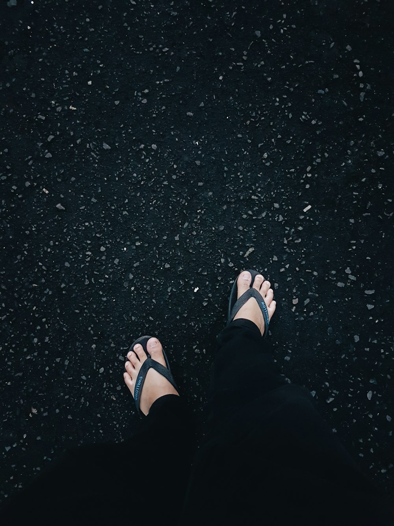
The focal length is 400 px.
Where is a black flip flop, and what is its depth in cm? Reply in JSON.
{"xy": [147, 367], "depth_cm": 80.2}
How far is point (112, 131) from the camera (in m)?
0.828
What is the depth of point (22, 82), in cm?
82.5
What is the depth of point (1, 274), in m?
0.836
